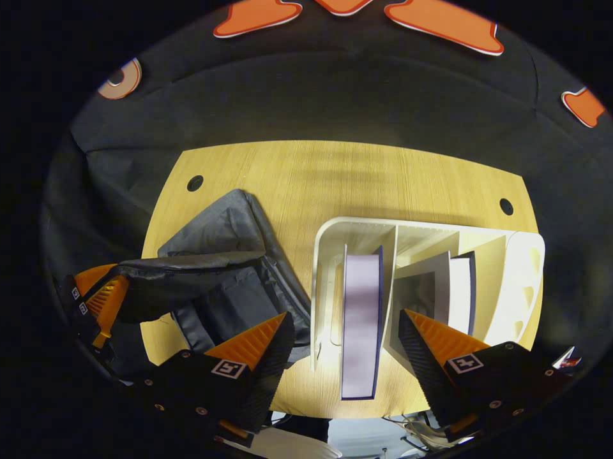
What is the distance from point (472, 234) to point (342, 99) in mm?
370

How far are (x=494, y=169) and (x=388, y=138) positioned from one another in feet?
1.226

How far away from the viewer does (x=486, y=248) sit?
21.5 cm

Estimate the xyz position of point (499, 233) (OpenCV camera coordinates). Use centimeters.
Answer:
(25.8, 0.4, 18.7)

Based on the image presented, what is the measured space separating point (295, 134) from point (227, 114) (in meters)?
0.196

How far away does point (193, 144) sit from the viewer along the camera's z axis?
1.726ft

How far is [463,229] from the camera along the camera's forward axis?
202 mm

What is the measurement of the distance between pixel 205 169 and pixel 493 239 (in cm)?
68.7

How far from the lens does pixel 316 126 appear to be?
449 mm

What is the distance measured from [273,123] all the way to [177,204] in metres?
0.361

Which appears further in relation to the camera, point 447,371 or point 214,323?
point 214,323

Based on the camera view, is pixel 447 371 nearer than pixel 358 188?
Yes

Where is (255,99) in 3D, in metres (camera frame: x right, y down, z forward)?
(-0.121, -0.310, 0.343)

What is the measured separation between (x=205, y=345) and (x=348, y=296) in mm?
384

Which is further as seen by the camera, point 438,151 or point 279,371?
point 438,151

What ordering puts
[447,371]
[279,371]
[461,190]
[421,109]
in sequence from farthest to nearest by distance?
[461,190] → [421,109] → [279,371] → [447,371]

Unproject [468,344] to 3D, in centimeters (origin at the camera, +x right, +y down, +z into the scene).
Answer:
(8.3, 7.1, 6.7)

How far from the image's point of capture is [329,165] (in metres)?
0.483

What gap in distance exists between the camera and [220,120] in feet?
1.369

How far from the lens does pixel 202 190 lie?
0.502m

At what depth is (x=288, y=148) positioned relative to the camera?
51.5 centimetres

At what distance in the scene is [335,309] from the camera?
35.9 centimetres

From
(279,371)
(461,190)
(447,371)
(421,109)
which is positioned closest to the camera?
(447,371)
